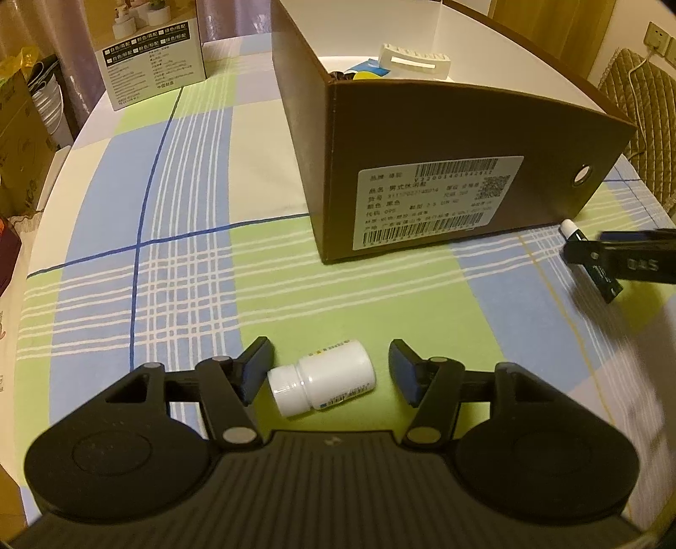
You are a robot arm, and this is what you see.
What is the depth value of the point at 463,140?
roughly 12.6 cm
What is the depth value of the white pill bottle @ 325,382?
roughly 13.2 cm
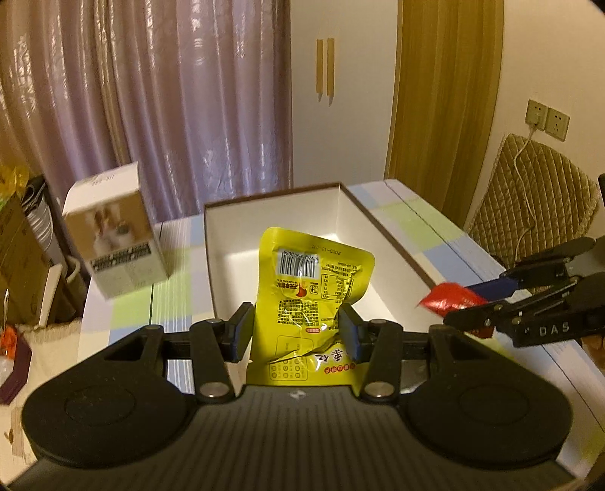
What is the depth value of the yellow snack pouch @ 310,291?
roughly 15.5 cm
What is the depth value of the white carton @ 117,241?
roughly 36.2 cm
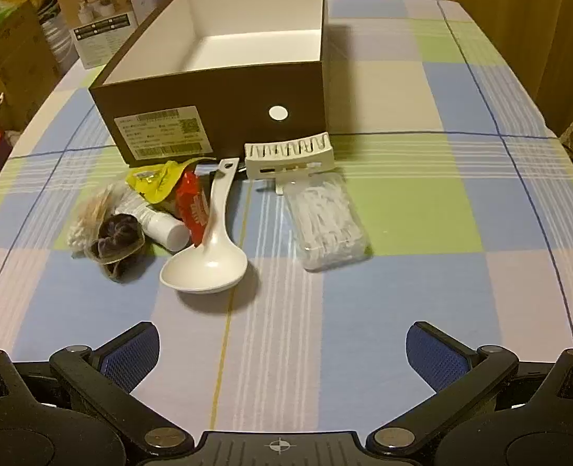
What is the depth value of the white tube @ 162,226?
roughly 33.4 cm
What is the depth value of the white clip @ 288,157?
roughly 35.6 cm
